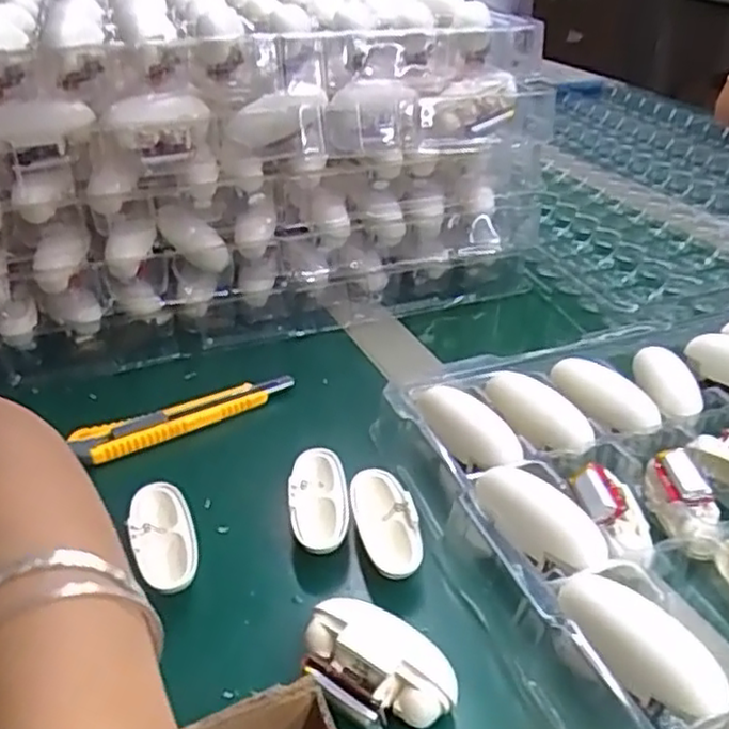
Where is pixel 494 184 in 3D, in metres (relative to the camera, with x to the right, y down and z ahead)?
(0.100, -0.139, 0.572)

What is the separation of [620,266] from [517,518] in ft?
1.083

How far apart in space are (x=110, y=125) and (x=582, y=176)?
497 millimetres

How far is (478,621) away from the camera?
332mm

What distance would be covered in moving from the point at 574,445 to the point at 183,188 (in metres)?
0.289

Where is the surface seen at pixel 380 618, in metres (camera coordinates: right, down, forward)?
(0.007, 0.101, 0.304)

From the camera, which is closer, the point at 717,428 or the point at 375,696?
the point at 375,696

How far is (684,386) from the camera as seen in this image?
42.0 cm

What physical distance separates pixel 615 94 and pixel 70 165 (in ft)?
2.729

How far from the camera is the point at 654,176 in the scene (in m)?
0.758

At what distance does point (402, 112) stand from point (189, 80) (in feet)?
0.444

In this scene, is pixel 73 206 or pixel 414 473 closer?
pixel 414 473

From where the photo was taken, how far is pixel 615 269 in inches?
23.60

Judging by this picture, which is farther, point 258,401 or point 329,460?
point 258,401

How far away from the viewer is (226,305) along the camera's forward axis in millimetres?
530

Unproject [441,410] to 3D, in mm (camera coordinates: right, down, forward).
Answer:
(41, 24, 398)

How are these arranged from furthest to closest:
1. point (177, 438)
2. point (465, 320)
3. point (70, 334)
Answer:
point (465, 320), point (70, 334), point (177, 438)

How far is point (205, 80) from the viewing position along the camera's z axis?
0.462 meters

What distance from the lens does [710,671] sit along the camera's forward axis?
0.269m

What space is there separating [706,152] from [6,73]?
2.278 ft

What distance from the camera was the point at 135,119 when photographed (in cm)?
43.2

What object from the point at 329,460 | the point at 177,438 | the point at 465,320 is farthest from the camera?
the point at 465,320

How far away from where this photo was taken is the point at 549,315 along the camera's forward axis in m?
0.572
